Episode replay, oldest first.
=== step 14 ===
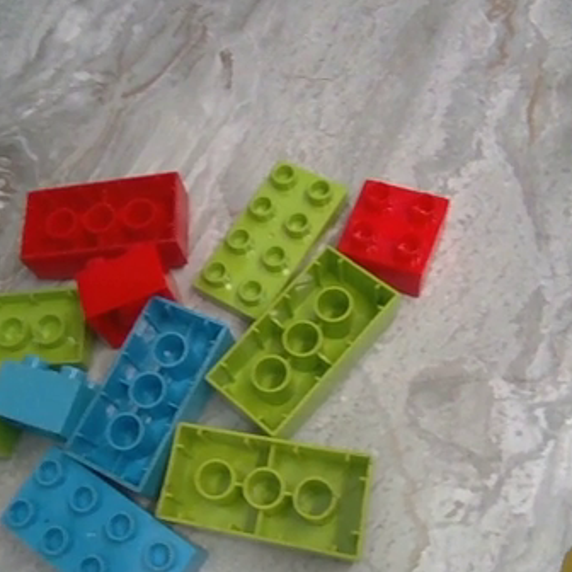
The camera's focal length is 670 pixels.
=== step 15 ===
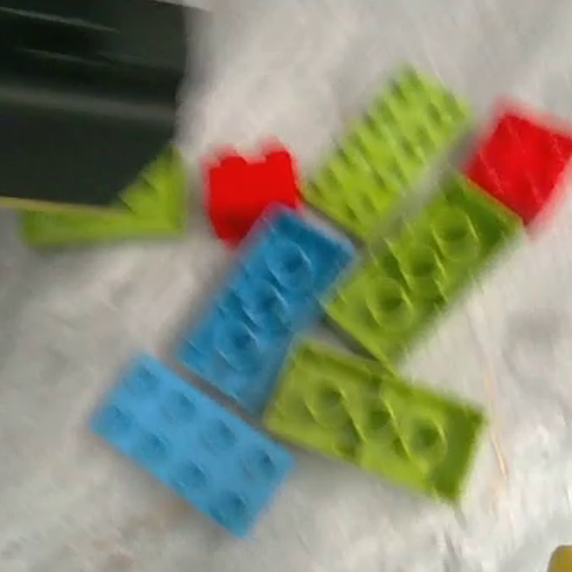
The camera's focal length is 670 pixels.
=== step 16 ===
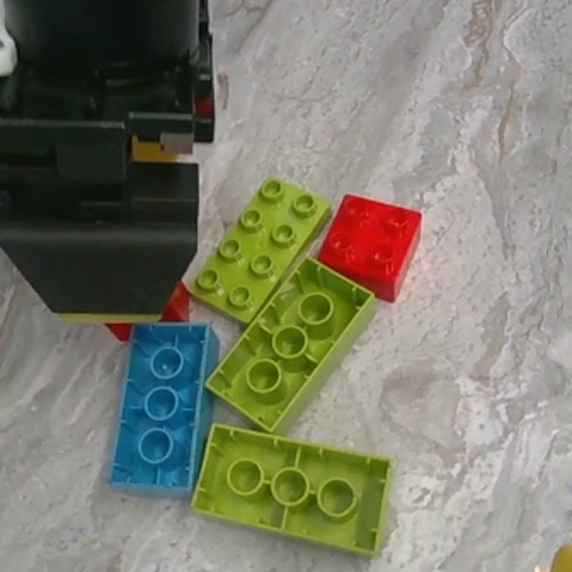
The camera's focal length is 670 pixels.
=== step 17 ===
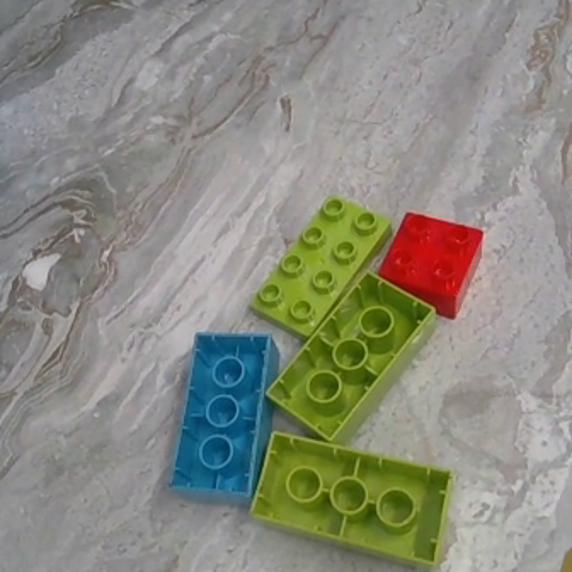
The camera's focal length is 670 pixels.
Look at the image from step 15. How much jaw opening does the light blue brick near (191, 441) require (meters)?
0.031
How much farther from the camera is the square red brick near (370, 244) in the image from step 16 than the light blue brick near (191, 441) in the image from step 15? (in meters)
0.036
